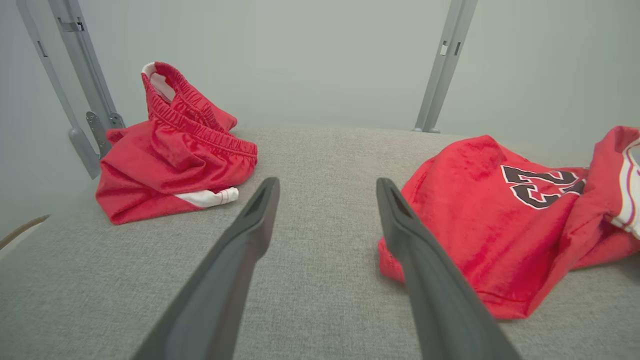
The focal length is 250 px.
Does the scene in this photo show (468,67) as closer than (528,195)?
No

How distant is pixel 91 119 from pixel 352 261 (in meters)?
0.78

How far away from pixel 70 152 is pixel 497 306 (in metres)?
0.85

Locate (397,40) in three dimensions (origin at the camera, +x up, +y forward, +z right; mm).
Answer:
(343, 626, 200)

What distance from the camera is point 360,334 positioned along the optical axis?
0.545ft

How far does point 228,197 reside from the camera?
0.793 feet

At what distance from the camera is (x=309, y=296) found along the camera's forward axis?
18.4cm

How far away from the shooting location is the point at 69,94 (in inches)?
21.77

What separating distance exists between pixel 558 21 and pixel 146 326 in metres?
1.01

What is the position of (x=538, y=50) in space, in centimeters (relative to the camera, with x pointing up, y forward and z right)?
(34.4, 65.7, 61.5)

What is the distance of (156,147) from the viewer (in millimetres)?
246

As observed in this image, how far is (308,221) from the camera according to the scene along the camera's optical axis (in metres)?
0.24

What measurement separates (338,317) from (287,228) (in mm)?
90

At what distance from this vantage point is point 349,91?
0.70 meters

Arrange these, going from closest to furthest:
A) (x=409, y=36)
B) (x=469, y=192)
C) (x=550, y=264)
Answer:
(x=550, y=264) < (x=469, y=192) < (x=409, y=36)

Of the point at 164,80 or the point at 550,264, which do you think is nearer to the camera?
the point at 550,264

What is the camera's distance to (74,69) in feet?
1.85
